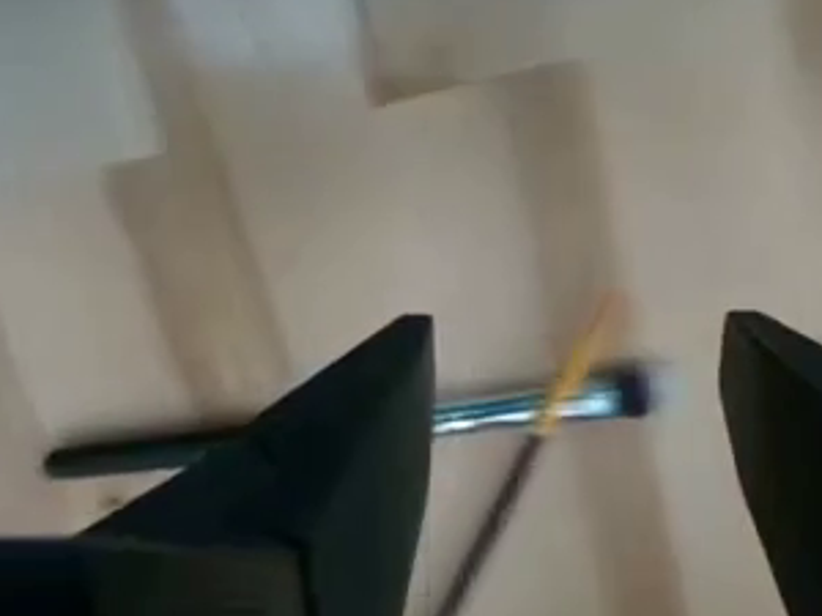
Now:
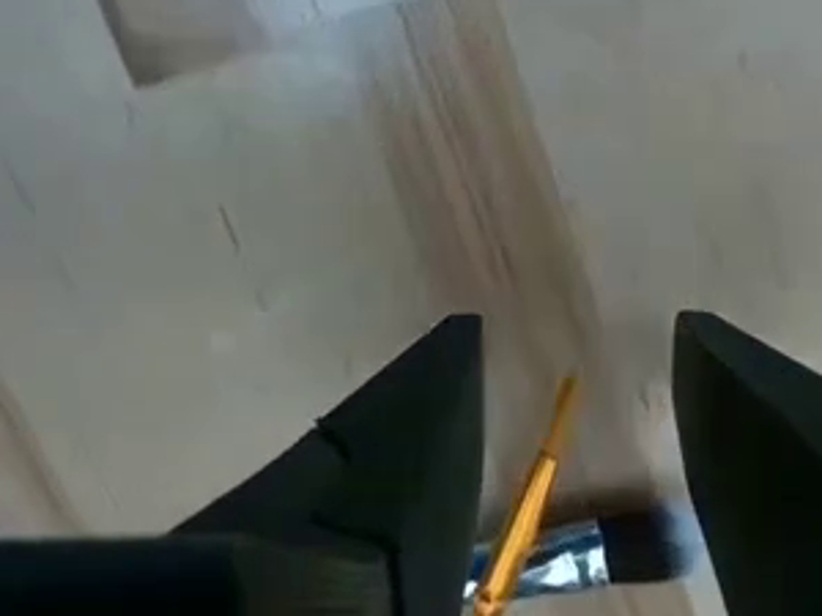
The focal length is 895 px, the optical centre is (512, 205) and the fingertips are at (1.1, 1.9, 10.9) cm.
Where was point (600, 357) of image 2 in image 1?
[623, 284]
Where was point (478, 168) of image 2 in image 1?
[563, 170]
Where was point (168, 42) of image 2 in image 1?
[395, 80]
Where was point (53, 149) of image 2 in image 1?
[316, 136]
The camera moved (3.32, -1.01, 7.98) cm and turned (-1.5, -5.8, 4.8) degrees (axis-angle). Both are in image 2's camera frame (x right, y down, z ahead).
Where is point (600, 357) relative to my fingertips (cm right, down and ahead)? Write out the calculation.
In image 1: (623, 284)
Lens distortion: small
Corrected for the turn = (623, 284) rotated by (1.5, 5.8, -4.8) degrees = (721, 248)
Disparity in x = 721 - 600 = 121 px
Pixels from centre = 721 - 512 = 209 px
Depth = (focal length * move right - pixels from centre * move ahead) / disparity = (895 * 3.32 - 209 * 7.98) / 121 = (2971.4 - 1667.82) / 121 = 1303.58 / 121 = 10.8 cm
Right of the camera = (x - centre x) * depth / focal length = (600 - 512) * 10.8 / 895 = 1.1 cm
Down from the camera = (y - centre y) * depth / focal length = (357 - 205) * 10.8 / 895 = 1.8 cm
From the fingertips = (right, down, depth) - fingertips = (1.1, 1.8, 10.8) - (1.1, 1.9, 10.9) = (0.0, -0.1, -0.1) cm
Would the fingertips close on that exact spot? yes
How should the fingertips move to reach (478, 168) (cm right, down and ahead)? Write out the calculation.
In image 1: (563, 170)
Lens distortion: small
Corrected for the turn = (563, 170) rotated by (1.5, 5.8, -4.8) degrees = (651, 138)
Disparity in x = 651 - 478 = 173 px
Pixels from centre = 651 - 512 = 139 px
Depth = (focal length * move right - pixels from centre * move ahead) / disparity = (895 * 3.32 - 139 * 7.98) / 173 = (2971.4 - 1109.22) / 173 = 1862.18 / 173 = 10.8 cm
Right of the camera = (x - centre x) * depth / focal length = (478 - 512) * 10.8 / 895 = -0.4 cm
Down from the camera = (y - centre y) * depth / focal length = (168 - 205) * 10.8 / 895 = -0.4 cm
From the fingertips = (right, down, depth) - fingertips = (-0.4, -0.4, 10.8) - (1.1, 1.9, 10.9) = (-1.5, -2.3, -0.1) cm
Would the fingertips close on that exact spot? no
